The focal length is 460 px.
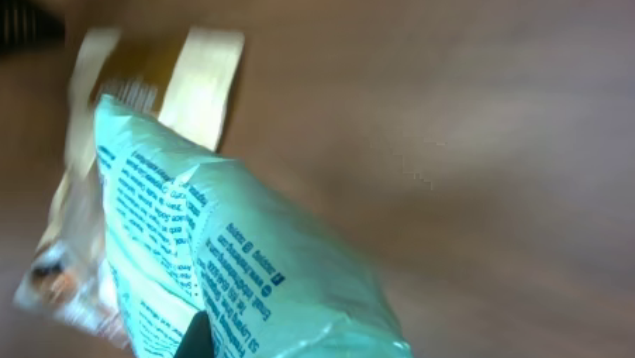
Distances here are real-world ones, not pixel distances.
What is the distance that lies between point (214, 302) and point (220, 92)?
0.241m

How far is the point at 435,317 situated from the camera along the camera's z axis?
0.871 ft

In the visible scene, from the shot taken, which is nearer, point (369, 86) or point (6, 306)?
point (369, 86)

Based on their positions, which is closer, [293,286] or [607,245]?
[293,286]

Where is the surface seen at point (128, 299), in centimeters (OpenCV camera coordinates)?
(-5.2, 3.3, 12.1)

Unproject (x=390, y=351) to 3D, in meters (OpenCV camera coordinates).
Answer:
(0.011, 0.026, 0.072)

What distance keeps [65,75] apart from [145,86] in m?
0.127

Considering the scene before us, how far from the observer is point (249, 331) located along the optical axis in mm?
70

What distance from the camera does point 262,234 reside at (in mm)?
84

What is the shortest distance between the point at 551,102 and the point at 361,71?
4.09 inches

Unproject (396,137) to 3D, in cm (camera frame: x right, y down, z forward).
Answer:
(4.6, -2.5, 27.7)

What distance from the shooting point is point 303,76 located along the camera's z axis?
300mm

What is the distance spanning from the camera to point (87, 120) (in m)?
0.323

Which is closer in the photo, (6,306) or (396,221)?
(396,221)

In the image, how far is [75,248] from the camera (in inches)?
13.05

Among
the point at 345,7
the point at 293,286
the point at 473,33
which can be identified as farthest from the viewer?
the point at 345,7

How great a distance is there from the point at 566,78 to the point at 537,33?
2.8cm

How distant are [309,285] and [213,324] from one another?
0.064ft

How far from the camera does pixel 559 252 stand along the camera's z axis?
24.6 cm

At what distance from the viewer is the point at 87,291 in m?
0.336

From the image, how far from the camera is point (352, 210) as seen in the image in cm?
28.5

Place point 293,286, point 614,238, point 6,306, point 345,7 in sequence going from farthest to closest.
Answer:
point 6,306 > point 345,7 > point 614,238 > point 293,286

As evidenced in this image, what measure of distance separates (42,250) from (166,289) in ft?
1.028
